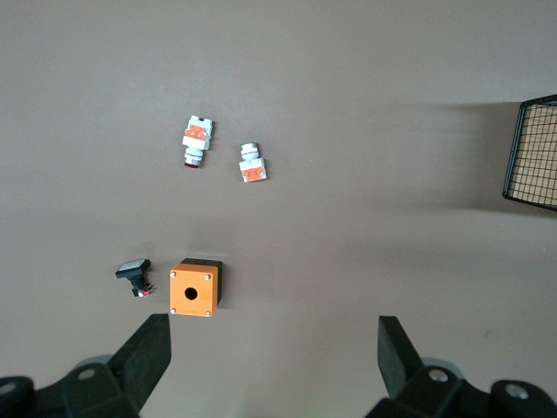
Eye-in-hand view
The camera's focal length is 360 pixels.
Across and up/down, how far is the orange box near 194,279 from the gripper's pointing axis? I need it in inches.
6.1 left and 4.0 down
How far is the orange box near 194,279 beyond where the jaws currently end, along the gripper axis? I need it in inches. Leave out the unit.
16.0
